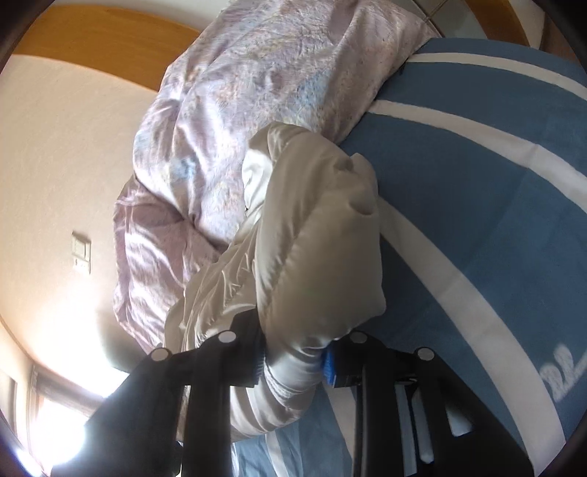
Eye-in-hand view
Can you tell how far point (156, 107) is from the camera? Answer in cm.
Point (156, 107) appears at a camera distance of 27.8 cm.
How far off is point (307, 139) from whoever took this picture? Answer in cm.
The estimated depth of point (307, 139) from the camera is 10.8 cm.
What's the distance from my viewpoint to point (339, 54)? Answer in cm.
In this image, the depth of point (339, 54) is roughly 22.4 cm.
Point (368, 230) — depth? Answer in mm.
Seen from the camera, point (368, 230) lies at a depth of 88 mm.
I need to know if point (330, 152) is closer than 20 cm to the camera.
Yes.
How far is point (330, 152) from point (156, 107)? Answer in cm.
The straight-line distance between point (330, 152) and point (156, 107) is 35.0 cm.
